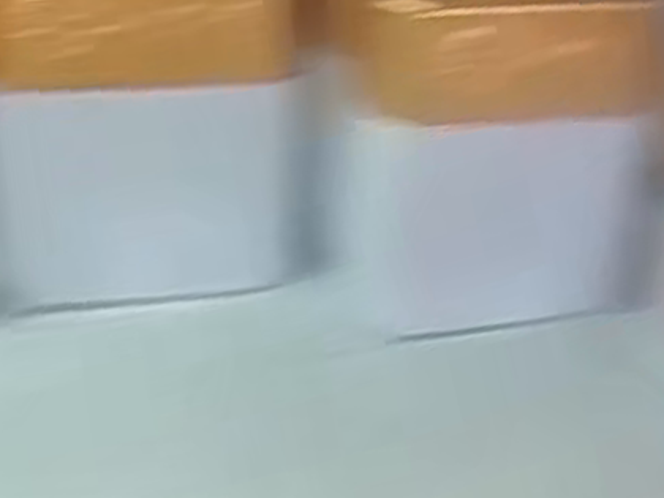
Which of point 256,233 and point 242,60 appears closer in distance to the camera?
point 242,60

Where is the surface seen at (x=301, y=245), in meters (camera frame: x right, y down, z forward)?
(-0.012, -0.001, 0.486)

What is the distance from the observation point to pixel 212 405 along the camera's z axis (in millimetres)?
465

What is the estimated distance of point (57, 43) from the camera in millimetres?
408

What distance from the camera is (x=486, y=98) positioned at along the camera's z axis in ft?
1.33

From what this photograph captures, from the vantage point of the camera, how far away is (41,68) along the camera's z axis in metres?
0.41

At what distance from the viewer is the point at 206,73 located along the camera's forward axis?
42.7cm

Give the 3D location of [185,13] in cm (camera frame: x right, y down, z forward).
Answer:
(-5.0, -8.2, 41.2)

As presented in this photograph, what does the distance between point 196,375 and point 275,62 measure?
0.416 ft

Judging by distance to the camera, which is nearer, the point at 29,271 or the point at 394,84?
the point at 394,84

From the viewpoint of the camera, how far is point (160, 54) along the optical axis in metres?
0.42

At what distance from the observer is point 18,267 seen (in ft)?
1.51

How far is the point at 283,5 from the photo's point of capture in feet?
1.37

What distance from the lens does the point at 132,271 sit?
1.565ft

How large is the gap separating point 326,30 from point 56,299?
148 mm

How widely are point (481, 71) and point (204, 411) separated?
0.567 feet

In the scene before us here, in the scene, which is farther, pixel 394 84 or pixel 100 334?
pixel 100 334

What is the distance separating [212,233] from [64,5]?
11.9cm

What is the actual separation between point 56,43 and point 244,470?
0.18 m

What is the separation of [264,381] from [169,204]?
81 millimetres

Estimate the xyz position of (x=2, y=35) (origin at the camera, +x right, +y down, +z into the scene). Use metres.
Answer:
(-0.110, -0.071, 0.403)
